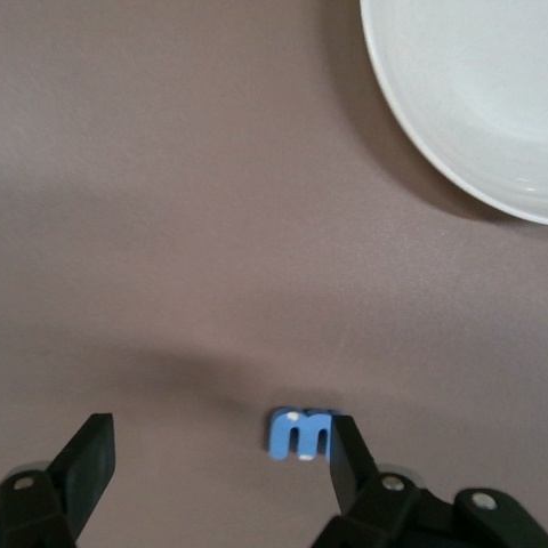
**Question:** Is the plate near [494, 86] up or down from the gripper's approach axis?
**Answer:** up

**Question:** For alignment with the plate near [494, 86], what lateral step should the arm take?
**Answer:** right by 12.2 cm

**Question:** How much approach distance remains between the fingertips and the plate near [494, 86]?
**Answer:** 4.9 cm

